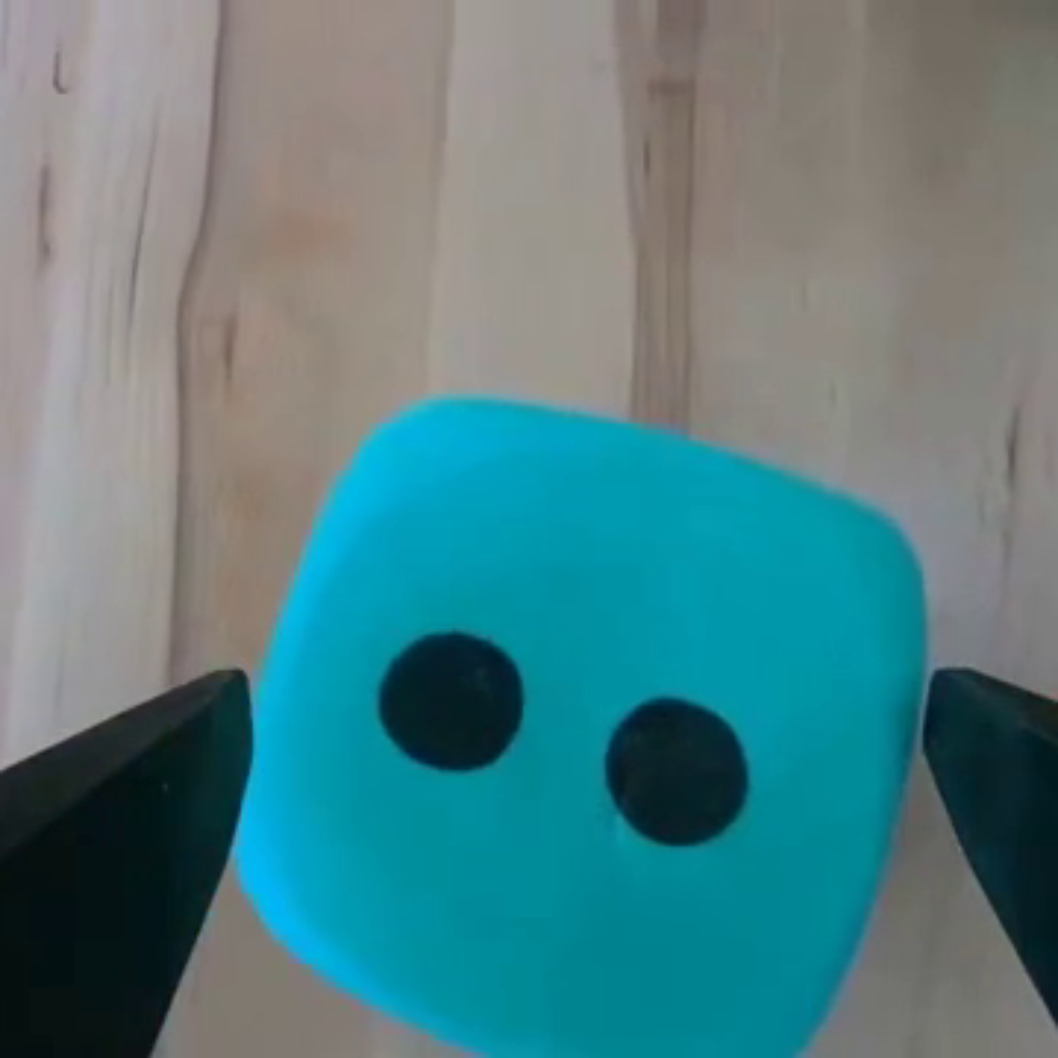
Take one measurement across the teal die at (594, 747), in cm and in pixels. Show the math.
True size: about 7.7 cm
Edges: (266, 668), (892, 820)
Size in the image = sqrt((892 - 266)^2 + (820 - 668)^2) = 644 px
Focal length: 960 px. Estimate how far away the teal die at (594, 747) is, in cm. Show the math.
Distance from the camera = focal length * true size / size in the image = 960 * 7.7 / 644 = 11.5 cm
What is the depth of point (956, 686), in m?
0.102
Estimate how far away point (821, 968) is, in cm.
10.8
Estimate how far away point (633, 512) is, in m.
0.114
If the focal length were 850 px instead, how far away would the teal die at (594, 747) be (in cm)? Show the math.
Distance from the camera = focal length * true size / size in the image = 850 * 7.7 / 644 = 10.2 cm
